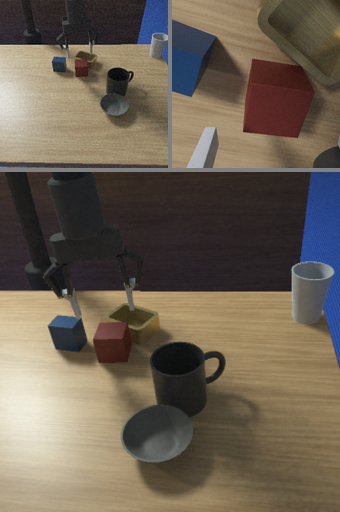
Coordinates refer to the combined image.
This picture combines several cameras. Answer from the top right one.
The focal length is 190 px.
Find the depth of the cube @ column 276, row 99. Answer in centimeters. Just the number.
=> 15
How far from the block @ column 174, row 54 is the tray @ column 321, row 29? Answer in centimeters. Just the number.
=> 13
Which of these two is further from the camera: the block @ column 174, row 54, the tray @ column 321, row 29?
=> tray
what depth is the spot at pixel column 319, row 34 at
Answer in centimeters. Just the number.
=> 17
how far away is the spot at pixel column 267, row 72 from the camera in this shot
Answer in centimeters. Just the number.
=> 16
